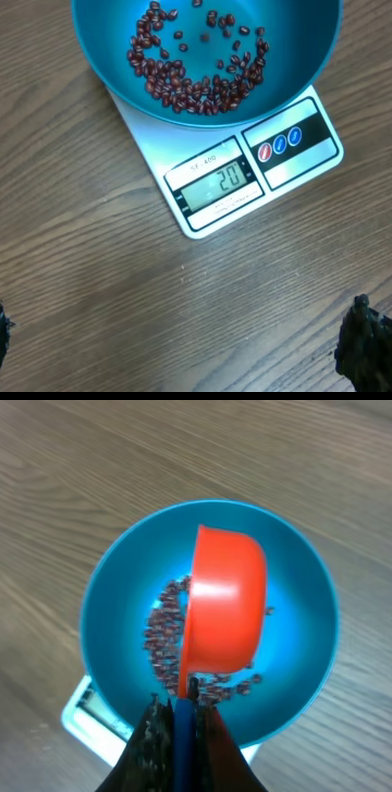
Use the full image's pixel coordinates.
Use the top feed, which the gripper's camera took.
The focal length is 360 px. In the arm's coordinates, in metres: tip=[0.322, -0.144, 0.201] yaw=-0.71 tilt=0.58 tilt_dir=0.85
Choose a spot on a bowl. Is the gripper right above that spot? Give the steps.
Bowl: pixel (102, 44)
Where the gripper would land: (176, 266)
Offset right in the picture ~ -0.053 m
Offset up in the picture ~ 0.159 m
Picture right, in the arm's axes = (cos(yaw), sin(yaw)) = (cos(-0.71), sin(-0.71)) = (0.758, -0.652)
Picture up, in the arm's axes = (-sin(yaw), cos(yaw)) = (0.652, 0.758)
Move = offset right * picture right + offset up * picture up = -0.053 * (0.758, -0.652) + 0.159 * (0.652, 0.758) = (0.063, 0.155) m
Goal = tip + move = (0.322, -0.144) + (0.063, 0.155) = (0.385, 0.011) m
Length of the move = sqrt(0.063**2 + 0.155**2) = 0.167 m
Lined up (within 0.02 m)? 0.167 >= 0.02, so no
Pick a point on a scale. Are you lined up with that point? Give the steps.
Scale: pixel (205, 222)
Where the gripper would land: (176, 266)
Offset right in the picture ~ 0.023 m
Offset up in the picture ~ 0.037 m
Picture right, in the arm's axes = (cos(yaw), sin(yaw)) = (cos(-0.71), sin(-0.71)) = (0.758, -0.652)
Picture up, in the arm's axes = (-sin(yaw), cos(yaw)) = (0.652, 0.758)
Move = offset right * picture right + offset up * picture up = 0.023 * (0.758, -0.652) + 0.037 * (0.652, 0.758) = (0.042, 0.013) m
Goal = tip + move = (0.322, -0.144) + (0.042, 0.013) = (0.364, -0.131) m
Length of the move = sqrt(0.042**2 + 0.013**2) = 0.044 m
Lined up (within 0.02 m)? 0.044 >= 0.02, so no
